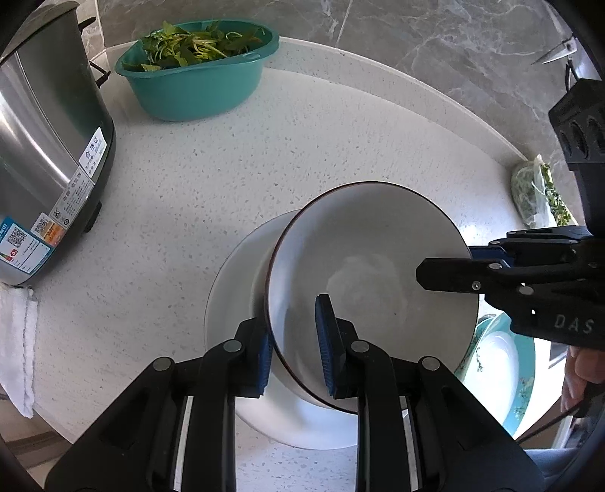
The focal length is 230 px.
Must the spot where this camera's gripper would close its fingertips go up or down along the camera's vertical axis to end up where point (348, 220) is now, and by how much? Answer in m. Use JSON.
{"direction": "up", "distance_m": 0.050}

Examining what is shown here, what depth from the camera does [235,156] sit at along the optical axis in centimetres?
24.3

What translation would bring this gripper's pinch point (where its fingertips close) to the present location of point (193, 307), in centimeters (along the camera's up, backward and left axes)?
(-1.6, -5.0, 8.8)

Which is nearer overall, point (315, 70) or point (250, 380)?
point (250, 380)

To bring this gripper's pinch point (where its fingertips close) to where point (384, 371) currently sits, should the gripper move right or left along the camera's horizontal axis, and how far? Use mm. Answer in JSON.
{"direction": "right", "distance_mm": 28}

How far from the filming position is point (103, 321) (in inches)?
6.09

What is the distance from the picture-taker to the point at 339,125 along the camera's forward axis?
0.297m

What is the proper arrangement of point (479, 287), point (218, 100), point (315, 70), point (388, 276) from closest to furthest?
point (479, 287) < point (388, 276) < point (218, 100) < point (315, 70)

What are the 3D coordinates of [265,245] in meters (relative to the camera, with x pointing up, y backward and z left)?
(0.001, -0.143, 0.019)

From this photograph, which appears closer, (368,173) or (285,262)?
(285,262)

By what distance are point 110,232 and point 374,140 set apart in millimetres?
352

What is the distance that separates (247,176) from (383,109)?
0.289 meters

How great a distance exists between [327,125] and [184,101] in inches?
7.58

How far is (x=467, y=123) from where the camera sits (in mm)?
339

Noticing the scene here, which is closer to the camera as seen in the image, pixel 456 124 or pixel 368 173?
pixel 368 173

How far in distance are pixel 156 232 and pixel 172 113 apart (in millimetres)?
159

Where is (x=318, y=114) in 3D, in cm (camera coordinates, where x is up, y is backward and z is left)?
(19.2, -29.7, -3.3)

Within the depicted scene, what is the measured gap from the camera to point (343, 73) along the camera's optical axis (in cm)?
32.6

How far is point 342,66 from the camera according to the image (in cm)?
31.2

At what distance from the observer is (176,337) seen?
0.168m

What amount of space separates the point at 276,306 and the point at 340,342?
0.123 feet

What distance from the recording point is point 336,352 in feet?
0.245

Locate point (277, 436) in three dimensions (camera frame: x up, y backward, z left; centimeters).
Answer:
(-12.3, -11.5, 1.2)

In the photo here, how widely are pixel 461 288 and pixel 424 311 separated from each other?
3.1 cm

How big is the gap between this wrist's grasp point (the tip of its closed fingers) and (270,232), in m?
0.050

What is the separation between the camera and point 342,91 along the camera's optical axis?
1.104 feet

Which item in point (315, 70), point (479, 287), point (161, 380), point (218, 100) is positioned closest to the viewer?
point (161, 380)
